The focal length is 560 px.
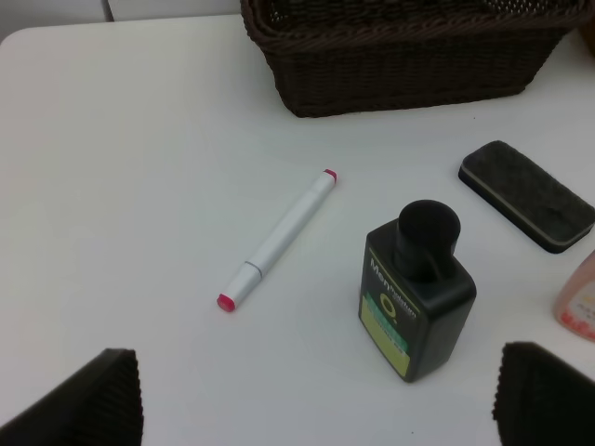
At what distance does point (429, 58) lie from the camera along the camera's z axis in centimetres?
48.1

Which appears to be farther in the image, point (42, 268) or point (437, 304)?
point (42, 268)

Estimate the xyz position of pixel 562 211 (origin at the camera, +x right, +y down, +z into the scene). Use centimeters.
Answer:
(20.7, -0.8, 44.5)

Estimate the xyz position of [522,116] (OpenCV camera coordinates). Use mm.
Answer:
(207, -96, 523)

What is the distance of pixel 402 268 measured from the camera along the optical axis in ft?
1.03

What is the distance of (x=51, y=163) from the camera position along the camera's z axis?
0.50 m

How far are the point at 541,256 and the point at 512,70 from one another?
0.18 meters

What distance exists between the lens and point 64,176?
49.6cm

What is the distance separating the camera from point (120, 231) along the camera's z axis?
0.46m

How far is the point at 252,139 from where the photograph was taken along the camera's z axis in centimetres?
51.6

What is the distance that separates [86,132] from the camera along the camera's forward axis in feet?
1.72

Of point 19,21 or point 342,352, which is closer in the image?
point 342,352

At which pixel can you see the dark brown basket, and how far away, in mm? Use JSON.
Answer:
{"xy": [409, 66], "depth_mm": 486}

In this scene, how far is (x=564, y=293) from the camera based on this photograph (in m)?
0.39

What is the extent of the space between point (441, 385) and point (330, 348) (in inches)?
3.05

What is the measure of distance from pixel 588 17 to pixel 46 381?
19.64 inches

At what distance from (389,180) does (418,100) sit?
94mm

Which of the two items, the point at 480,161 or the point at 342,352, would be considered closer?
the point at 342,352

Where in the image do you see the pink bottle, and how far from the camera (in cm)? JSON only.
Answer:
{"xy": [577, 301], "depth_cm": 38.3}
